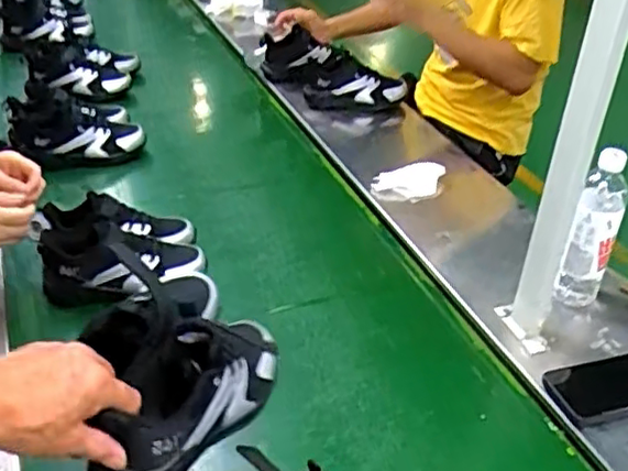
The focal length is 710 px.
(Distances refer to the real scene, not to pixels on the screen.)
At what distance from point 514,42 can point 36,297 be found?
0.964 metres

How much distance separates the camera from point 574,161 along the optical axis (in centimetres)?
75.1

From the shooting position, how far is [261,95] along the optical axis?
1649 mm

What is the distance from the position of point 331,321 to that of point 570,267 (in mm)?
324

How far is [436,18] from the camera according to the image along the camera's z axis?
1409 mm

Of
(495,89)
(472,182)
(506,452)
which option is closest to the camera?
(506,452)

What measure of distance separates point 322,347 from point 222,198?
1.240 feet

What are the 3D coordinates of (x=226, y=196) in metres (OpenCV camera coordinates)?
(-0.147, -0.065, 1.186)

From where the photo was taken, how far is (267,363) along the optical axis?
67.1 centimetres

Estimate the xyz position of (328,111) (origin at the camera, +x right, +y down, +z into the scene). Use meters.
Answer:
(0.029, -0.247, 1.410)

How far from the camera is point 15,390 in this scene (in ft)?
1.591

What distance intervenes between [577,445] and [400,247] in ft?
1.398

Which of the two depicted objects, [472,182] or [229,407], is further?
[472,182]

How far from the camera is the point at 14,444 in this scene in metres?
0.485

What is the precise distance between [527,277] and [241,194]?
0.529 m

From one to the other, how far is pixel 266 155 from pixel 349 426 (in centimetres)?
72.7

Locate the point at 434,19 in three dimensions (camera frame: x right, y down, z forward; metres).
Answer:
(0.243, -0.434, 1.413)

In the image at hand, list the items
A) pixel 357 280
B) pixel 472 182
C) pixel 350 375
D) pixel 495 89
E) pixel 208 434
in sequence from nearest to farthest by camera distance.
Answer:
pixel 208 434 → pixel 350 375 → pixel 357 280 → pixel 472 182 → pixel 495 89

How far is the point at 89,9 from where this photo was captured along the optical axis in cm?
188.3

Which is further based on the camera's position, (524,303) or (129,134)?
(129,134)

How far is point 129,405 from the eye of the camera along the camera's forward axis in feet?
1.785

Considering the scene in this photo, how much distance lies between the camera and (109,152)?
1.271 meters

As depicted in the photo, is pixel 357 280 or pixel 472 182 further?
pixel 472 182
